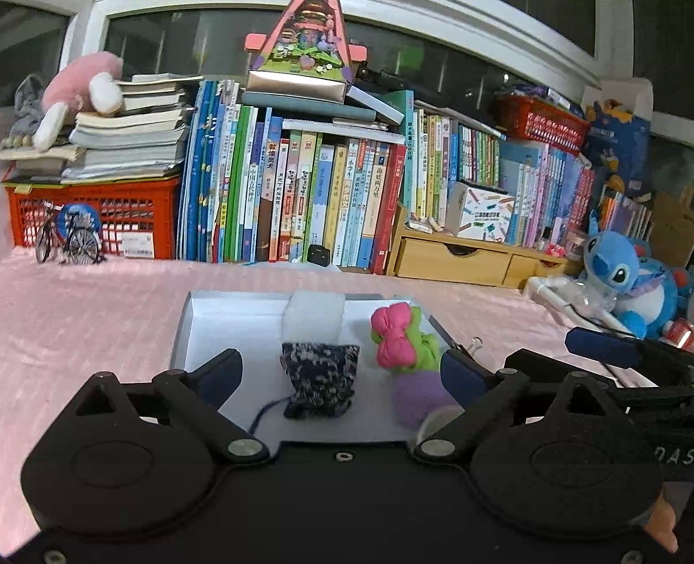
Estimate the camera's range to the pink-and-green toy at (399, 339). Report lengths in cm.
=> 30.3cm or so.
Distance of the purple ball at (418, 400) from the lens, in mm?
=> Approximately 277mm.
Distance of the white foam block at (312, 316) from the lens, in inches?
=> The depth is 13.6in.
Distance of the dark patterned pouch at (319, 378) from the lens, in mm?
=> Somewhere near 277mm.
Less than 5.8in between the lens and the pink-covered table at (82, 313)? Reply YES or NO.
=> NO.
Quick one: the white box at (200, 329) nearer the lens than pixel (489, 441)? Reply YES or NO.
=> NO.
